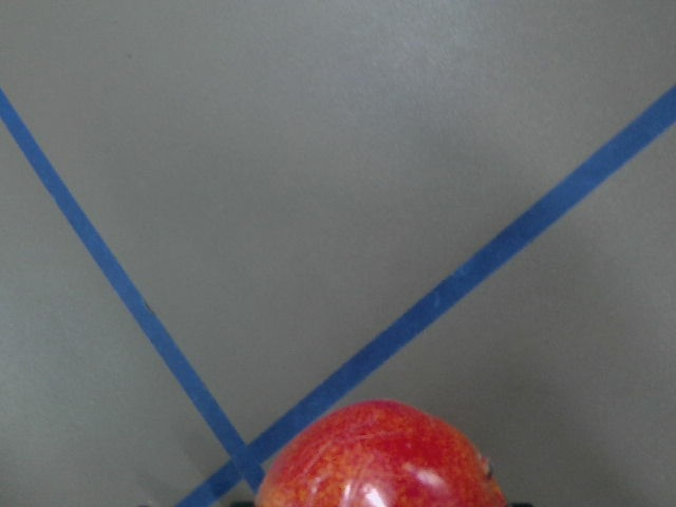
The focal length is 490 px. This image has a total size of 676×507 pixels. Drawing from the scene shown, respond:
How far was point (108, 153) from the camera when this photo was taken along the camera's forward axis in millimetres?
243

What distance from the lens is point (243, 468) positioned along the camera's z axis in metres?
0.213

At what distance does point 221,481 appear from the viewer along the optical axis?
0.708ft

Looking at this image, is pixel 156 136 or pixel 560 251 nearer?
pixel 560 251

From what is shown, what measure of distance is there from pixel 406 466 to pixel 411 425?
13 mm

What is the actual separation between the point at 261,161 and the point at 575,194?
130 millimetres

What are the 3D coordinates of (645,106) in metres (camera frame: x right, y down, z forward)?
(0.111, -0.053, 0.175)

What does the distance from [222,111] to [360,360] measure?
0.129m

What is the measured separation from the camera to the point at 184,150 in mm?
230

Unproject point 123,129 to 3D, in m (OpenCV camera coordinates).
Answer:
(-0.106, -0.061, 0.241)

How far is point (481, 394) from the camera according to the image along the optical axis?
0.612ft

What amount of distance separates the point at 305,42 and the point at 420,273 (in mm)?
113

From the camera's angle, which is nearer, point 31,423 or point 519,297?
point 519,297

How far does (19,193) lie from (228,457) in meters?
0.177

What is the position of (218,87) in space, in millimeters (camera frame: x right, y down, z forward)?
(-56, -77, 227)

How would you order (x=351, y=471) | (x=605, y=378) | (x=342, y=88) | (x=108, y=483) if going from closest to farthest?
1. (x=351, y=471)
2. (x=605, y=378)
3. (x=342, y=88)
4. (x=108, y=483)

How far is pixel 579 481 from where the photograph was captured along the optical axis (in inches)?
6.91

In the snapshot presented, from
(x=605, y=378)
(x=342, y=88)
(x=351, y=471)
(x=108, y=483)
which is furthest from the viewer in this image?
(x=108, y=483)

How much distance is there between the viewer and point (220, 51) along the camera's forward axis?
0.227 m

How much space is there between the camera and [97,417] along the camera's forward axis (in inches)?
9.32

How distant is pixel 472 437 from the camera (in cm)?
18.7

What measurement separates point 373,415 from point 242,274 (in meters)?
0.097

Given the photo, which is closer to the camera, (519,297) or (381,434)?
(381,434)
